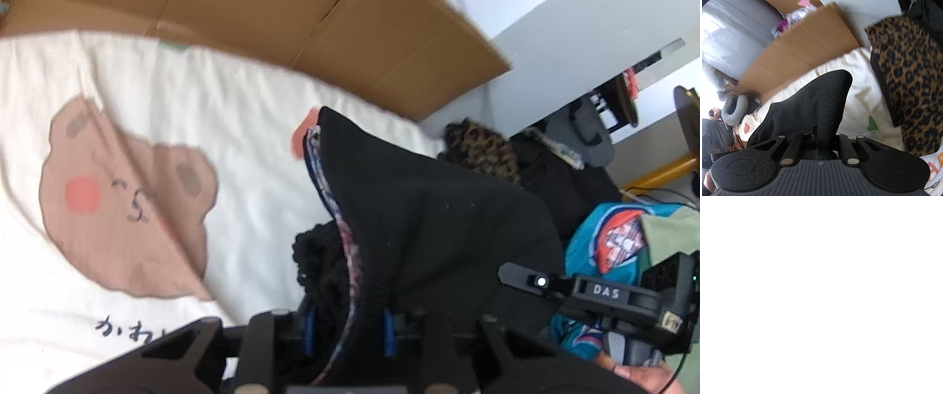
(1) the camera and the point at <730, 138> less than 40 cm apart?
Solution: no
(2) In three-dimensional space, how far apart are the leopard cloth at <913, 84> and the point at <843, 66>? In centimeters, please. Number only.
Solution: 24.7
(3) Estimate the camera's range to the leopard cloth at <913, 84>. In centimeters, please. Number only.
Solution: 15.9
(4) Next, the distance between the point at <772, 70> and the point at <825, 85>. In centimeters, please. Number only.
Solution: 51.6
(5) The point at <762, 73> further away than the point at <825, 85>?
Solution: yes
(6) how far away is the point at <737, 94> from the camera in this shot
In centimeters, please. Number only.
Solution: 73.1
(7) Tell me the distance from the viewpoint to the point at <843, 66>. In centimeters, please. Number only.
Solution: 36.6
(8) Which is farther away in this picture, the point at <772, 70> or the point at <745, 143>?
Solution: point at <745, 143>
